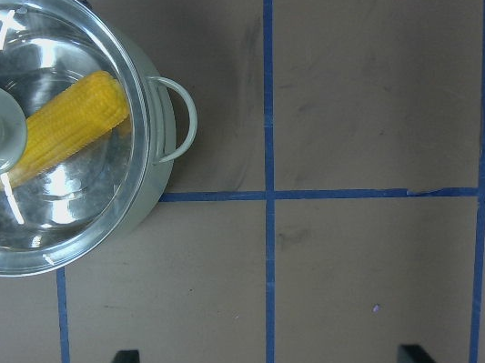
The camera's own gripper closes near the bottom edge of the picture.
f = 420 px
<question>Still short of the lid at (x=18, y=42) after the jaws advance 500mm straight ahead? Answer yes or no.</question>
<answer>No</answer>
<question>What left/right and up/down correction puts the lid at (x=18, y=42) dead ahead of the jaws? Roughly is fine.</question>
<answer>Needs 216mm to the left and 186mm up to point at the lid at (x=18, y=42).</answer>
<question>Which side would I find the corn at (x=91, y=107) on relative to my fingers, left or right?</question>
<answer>Looks like left.</answer>
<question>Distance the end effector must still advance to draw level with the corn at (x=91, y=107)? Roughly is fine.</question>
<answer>Close to 226mm.</answer>
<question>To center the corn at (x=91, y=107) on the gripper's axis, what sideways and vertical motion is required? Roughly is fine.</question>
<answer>In the gripper's frame, pointing the fingers straight at the corn at (x=91, y=107) calls for a shift of 139mm to the left and 121mm up.</answer>
